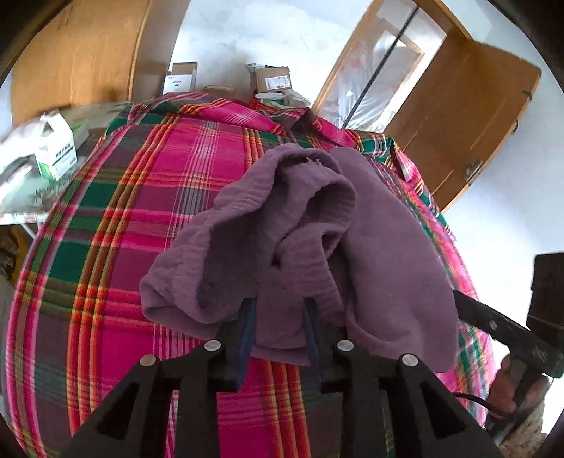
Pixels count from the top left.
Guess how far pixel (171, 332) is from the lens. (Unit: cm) 12.6 centimetres
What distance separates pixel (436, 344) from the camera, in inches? 4.1 inches
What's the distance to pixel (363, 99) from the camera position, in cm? 139.9 centimetres
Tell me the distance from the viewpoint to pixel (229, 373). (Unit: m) 0.065 metres
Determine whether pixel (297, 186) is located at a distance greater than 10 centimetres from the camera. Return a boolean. true
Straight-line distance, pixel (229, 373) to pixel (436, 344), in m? 0.128 metres
